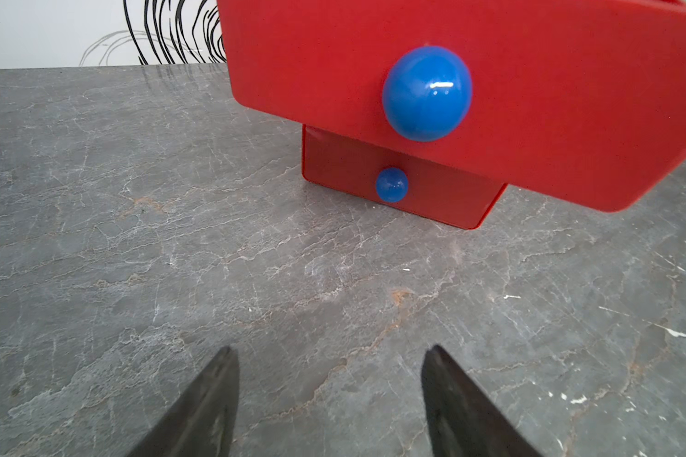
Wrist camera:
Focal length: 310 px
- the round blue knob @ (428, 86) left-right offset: 0.032 m right
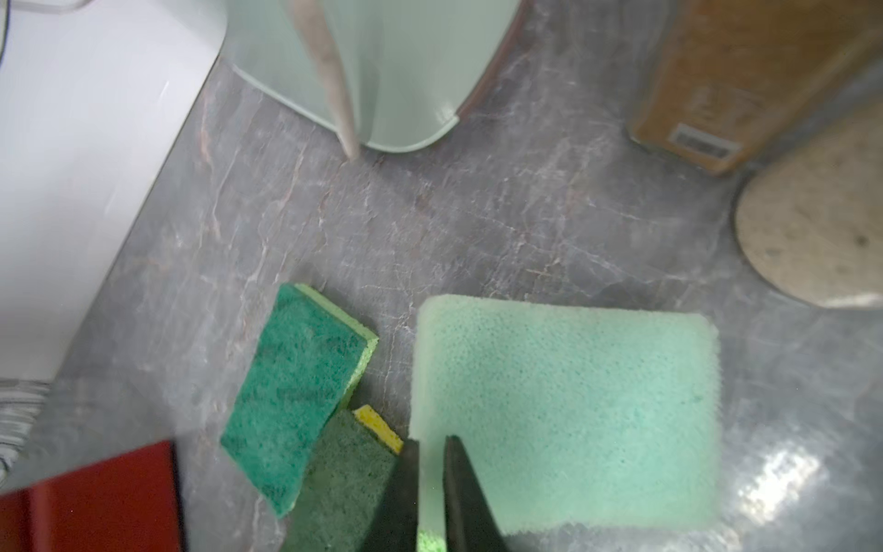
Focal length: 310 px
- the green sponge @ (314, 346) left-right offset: 0.074 m left
